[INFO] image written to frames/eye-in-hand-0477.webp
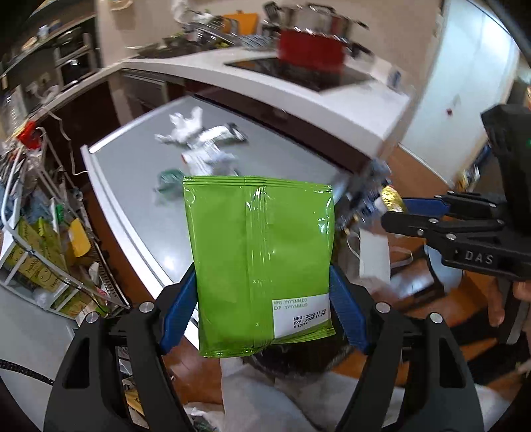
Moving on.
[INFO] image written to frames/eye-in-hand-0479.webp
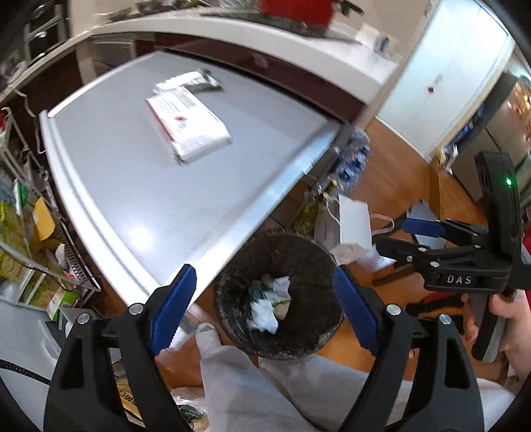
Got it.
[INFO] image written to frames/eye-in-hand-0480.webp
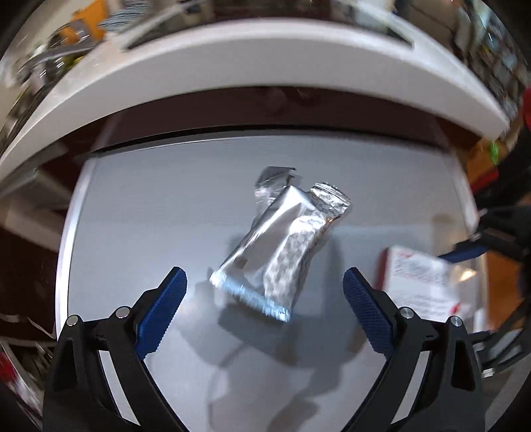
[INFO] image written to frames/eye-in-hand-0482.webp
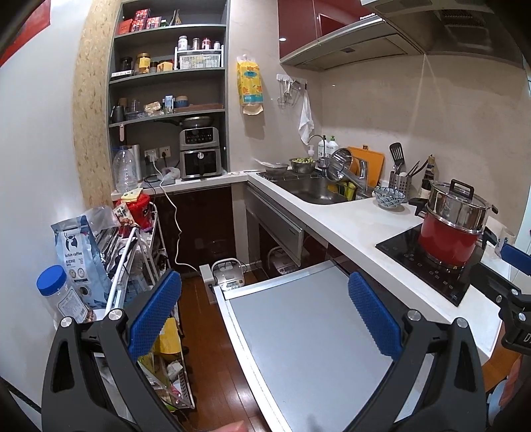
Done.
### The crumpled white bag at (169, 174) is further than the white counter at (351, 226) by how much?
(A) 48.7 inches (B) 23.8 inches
(B) 23.8 inches

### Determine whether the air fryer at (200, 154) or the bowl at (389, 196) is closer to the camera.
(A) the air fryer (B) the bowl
(B) the bowl

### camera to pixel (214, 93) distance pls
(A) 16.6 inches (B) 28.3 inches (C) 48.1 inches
(C) 48.1 inches

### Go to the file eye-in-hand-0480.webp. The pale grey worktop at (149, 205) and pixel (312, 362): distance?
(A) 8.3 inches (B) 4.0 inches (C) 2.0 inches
(A) 8.3 inches

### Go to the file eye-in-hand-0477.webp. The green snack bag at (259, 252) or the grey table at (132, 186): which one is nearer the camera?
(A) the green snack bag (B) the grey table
(A) the green snack bag

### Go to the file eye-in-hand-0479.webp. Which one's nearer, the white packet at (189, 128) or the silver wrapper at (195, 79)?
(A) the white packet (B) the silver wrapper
(A) the white packet

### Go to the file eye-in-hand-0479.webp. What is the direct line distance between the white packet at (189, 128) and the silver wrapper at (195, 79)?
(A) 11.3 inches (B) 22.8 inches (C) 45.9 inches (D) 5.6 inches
(D) 5.6 inches

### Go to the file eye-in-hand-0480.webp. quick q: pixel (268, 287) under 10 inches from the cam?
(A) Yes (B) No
(A) Yes

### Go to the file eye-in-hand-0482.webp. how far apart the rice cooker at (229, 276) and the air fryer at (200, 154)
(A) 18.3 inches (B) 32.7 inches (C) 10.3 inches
(B) 32.7 inches

